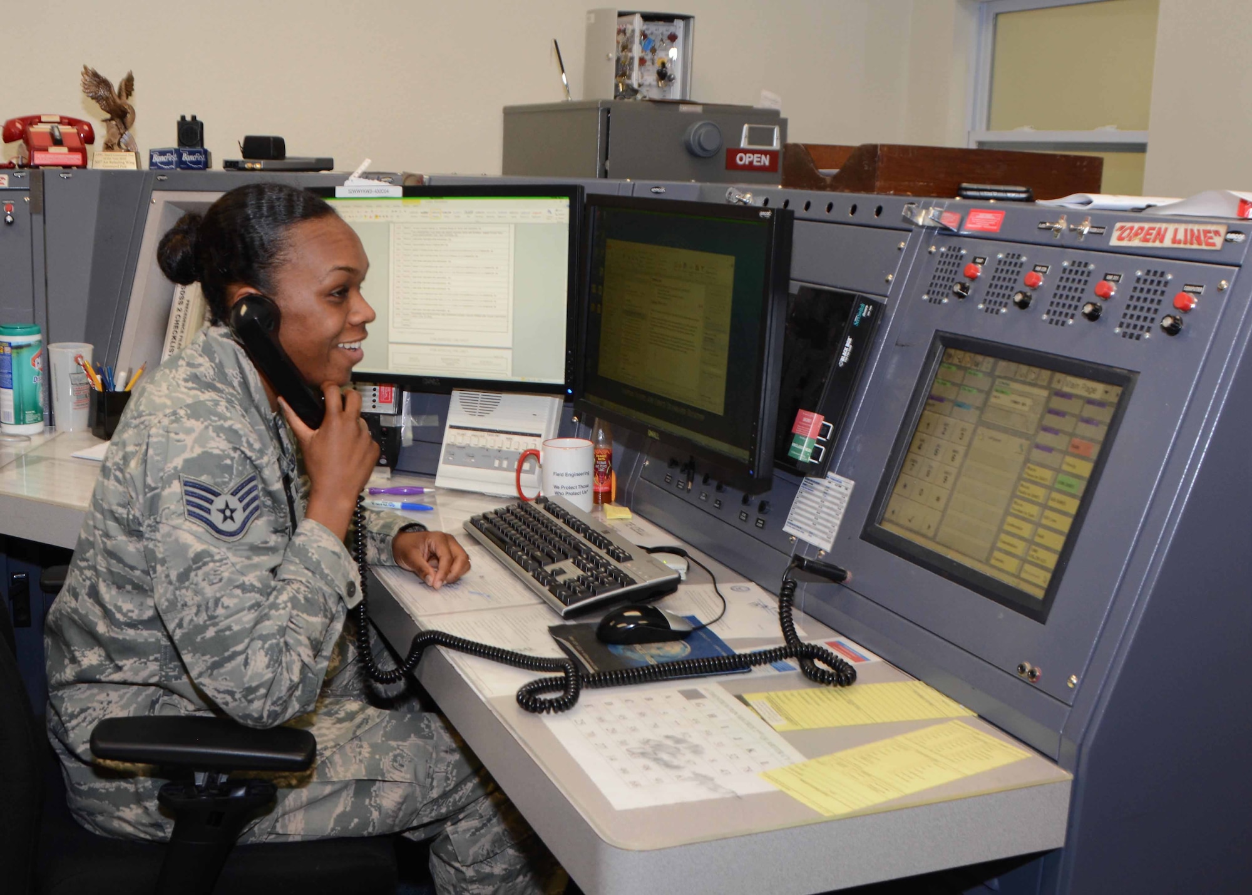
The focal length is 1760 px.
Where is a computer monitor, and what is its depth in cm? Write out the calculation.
Position in the image: (686, 326)
Edge pixels: (658, 201), (721, 479)
Size in pixels = sqrt((721 - 658)**2 + (479 - 201)**2) = 285 px
Real size ~ 35.5 cm
Distance = focal length * real size / size in pixels = 1760 * 35.5 / 285 = 219.2 cm
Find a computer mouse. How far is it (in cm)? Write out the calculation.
Position in the image: (641, 625)
Edge pixels: (596, 628), (690, 624)
Size in pixels = sqrt((690 - 596)**2 + (628 - 624)**2) = 94 px
Real size ~ 10.4 cm
Distance = focal length * real size / size in pixels = 1760 * 10.4 / 94 = 194.7 cm
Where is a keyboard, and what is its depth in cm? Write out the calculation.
Position in the image: (569, 555)
Edge pixels: (467, 520), (670, 590)
Size in pixels = sqrt((670 - 467)**2 + (590 - 520)**2) = 215 px
Real size ~ 26.2 cm
Distance = focal length * real size / size in pixels = 1760 * 26.2 / 215 = 214.5 cm
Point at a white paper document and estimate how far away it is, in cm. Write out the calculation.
Position in the image: (668, 744)
Edge pixels: (548, 727), (801, 755)
Size in pixels = sqrt((801 - 548)**2 + (755 - 727)**2) = 255 px
Real size ~ 25.0 cm
Distance = focal length * real size / size in pixels = 1760 * 25.0 / 255 = 172.5 cm
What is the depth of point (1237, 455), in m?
1.71
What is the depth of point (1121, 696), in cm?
170.0
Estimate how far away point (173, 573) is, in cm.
181.7
